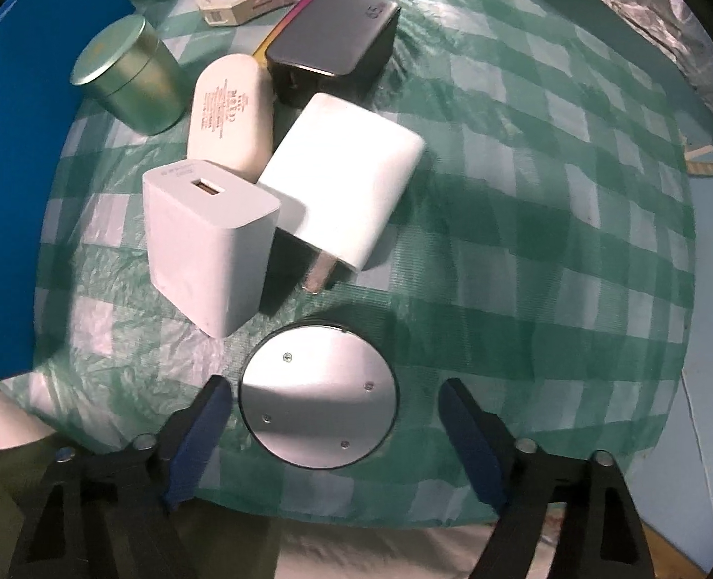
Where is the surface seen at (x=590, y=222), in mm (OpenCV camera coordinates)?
(139, -40, 139)

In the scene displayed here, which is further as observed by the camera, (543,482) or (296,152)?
(296,152)

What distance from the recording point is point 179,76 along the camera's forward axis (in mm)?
111

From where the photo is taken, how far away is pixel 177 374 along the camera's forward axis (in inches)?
5.04

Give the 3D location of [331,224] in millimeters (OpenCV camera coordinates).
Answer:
(-8, -23, 106)

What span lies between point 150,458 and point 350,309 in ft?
0.32

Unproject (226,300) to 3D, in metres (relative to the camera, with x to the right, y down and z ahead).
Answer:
(-0.042, 0.003, 0.094)

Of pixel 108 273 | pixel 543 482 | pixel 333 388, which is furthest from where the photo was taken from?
pixel 108 273

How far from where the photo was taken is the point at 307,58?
3.77 inches

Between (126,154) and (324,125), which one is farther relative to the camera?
(126,154)

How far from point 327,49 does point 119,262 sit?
0.14 meters

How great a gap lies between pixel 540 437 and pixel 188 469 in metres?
0.17

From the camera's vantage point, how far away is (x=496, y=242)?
13.6 cm

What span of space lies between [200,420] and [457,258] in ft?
0.40

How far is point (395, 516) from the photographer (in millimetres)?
133

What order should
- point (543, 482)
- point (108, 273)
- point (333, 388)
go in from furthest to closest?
1. point (108, 273)
2. point (333, 388)
3. point (543, 482)

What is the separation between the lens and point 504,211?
13.6 cm

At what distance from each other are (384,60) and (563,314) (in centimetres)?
16.2

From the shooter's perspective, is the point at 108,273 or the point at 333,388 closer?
the point at 333,388

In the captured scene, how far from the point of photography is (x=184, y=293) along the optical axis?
0.10 m

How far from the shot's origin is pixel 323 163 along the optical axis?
105 mm

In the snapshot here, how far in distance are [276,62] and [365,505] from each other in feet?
0.70

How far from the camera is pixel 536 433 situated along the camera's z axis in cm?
13.7
